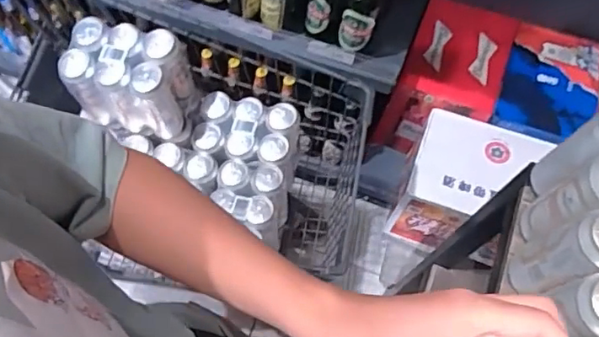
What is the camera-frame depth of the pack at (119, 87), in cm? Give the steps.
Opposite edges: (60, 79), (193, 80)
Actual size across the view ≈ 24.3 cm
Apparent size = √((193 - 60)² + (80 - 79)²) = 133 px
Focal length ≈ 540 px
Distance = focal length · actual size / apparent size = 540 · 24.3 / 133 = 98.7 cm
